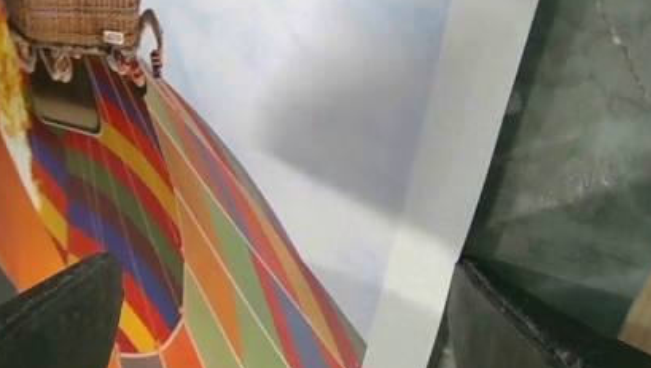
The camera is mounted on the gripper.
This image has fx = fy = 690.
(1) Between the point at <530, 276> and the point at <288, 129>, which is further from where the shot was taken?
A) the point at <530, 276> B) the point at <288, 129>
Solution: B
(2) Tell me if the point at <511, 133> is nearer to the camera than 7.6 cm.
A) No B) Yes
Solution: A
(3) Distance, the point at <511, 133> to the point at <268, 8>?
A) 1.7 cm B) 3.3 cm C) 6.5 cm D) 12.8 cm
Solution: C
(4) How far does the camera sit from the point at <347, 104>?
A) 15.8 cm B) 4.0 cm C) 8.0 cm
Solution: A
